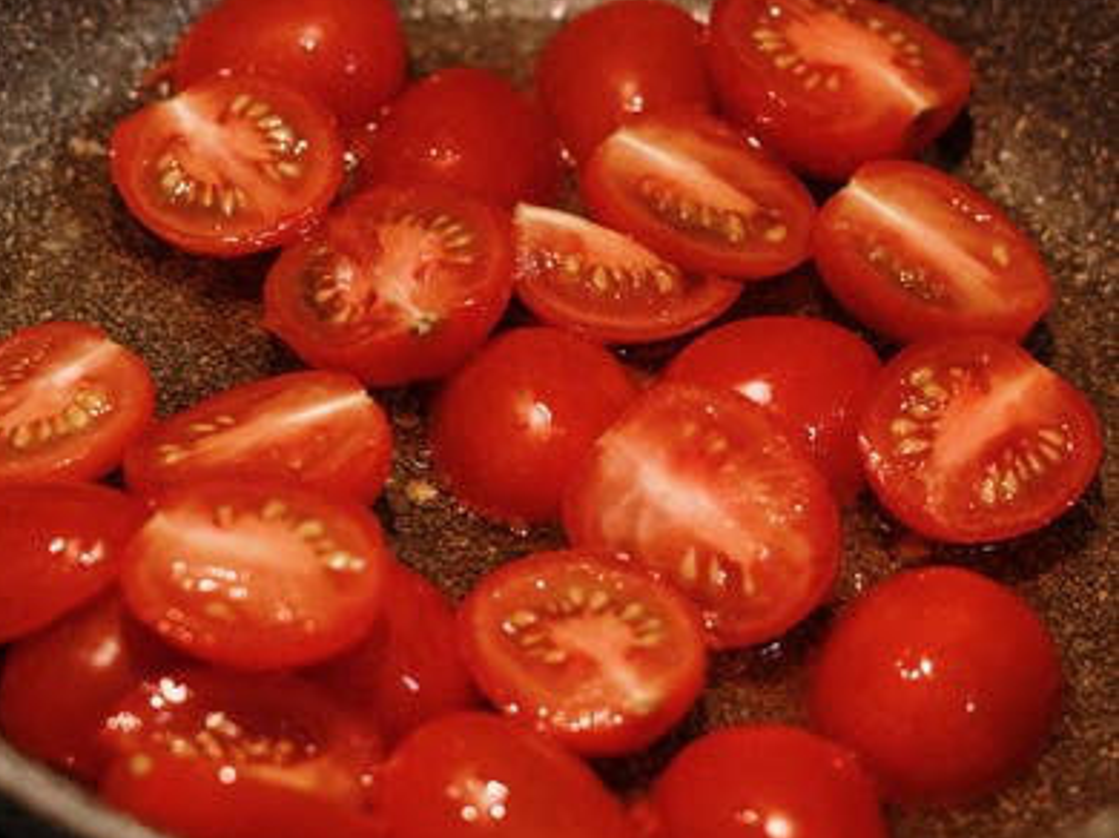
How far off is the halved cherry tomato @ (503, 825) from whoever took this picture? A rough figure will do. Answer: 0.43 m.
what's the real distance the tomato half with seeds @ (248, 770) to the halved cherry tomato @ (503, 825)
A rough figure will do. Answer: 0.03 m.
